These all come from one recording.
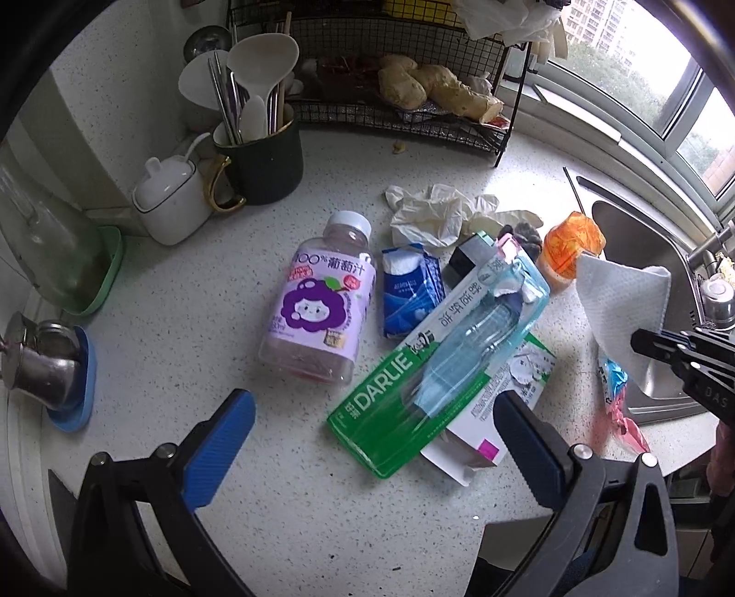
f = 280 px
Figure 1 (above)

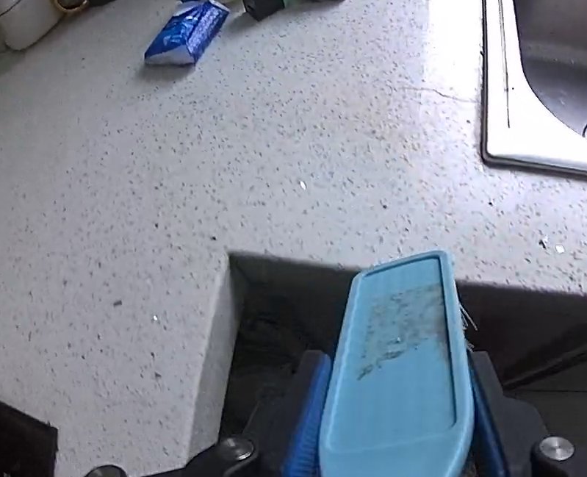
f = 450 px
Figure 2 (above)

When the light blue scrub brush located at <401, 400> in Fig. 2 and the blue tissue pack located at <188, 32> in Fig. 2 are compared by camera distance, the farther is the blue tissue pack.
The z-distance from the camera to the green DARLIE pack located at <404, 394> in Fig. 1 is 191 mm.
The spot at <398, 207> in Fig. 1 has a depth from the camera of 280 mm.
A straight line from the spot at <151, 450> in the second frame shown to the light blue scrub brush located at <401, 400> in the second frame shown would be 208 mm long.
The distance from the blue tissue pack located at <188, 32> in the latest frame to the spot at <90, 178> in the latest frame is 147 mm.
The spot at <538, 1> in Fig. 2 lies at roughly 482 mm from the camera.
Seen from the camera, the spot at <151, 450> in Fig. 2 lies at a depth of 242 mm.
